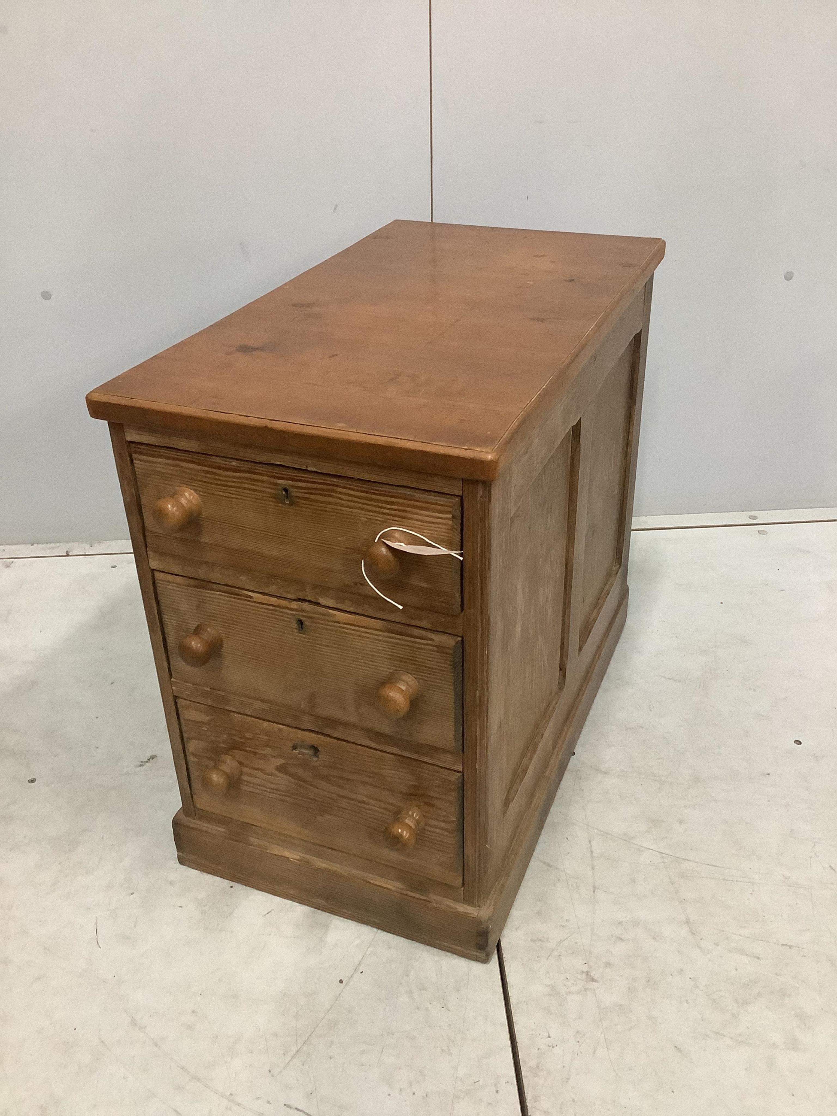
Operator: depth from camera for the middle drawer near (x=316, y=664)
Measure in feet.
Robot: ~6.3 feet.
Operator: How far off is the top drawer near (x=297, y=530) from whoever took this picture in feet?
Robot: ~6.0 feet.
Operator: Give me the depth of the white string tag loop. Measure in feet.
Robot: ~5.7 feet.
